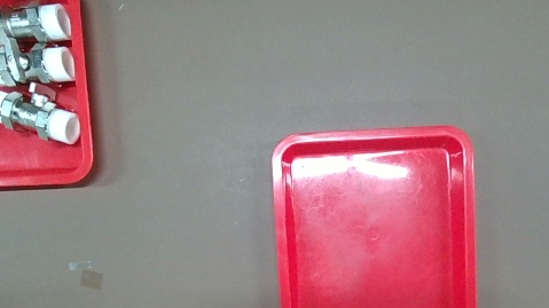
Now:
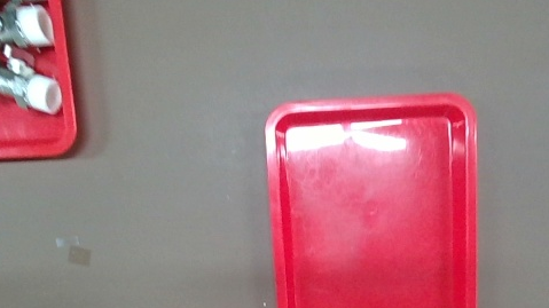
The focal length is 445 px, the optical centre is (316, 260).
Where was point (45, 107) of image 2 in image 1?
[64, 138]
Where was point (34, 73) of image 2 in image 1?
[56, 107]
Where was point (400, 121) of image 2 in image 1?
[401, 152]
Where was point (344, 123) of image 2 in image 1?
[347, 153]
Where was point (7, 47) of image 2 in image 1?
[32, 84]
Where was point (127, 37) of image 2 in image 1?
[143, 73]
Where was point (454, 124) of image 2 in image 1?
[452, 154]
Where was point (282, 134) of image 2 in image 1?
[288, 164]
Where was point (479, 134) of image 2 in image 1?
[476, 164]
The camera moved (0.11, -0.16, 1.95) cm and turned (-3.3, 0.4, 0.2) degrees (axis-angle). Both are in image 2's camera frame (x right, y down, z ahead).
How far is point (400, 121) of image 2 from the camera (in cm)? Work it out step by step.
Match in image 1: (401, 152)
Lens distortion: small
Corrected for the turn = (401, 152) rotated by (3.3, -0.4, -0.2) degrees = (399, 124)
Shift in y = 124 − 121 = 3 px, too small to triangulate
Estimated depth ≈ 57.7 cm
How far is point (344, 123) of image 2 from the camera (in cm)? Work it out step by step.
Match in image 1: (347, 153)
Lens distortion: small
Corrected for the turn = (347, 153) rotated by (3.3, -0.4, -0.2) degrees = (344, 125)
Shift in y = 125 − 123 = 2 px, too small to triangulate
Estimated depth ≈ 57.7 cm
